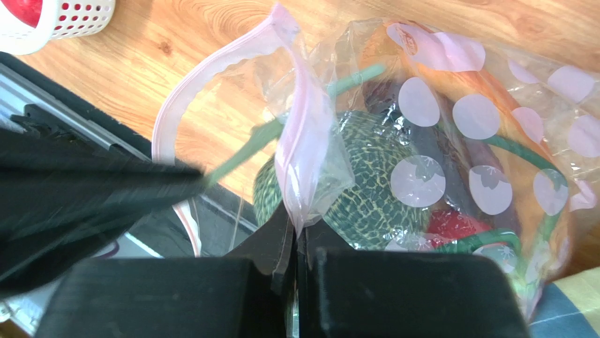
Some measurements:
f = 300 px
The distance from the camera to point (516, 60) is 22.4 centimetres.
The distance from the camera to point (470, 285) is 3.2 centimetres.
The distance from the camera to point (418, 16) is 23.6 centimetres.
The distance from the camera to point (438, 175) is 17.4 centimetres.
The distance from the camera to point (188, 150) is 35.9 centimetres.
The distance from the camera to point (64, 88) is 40.6 centimetres.
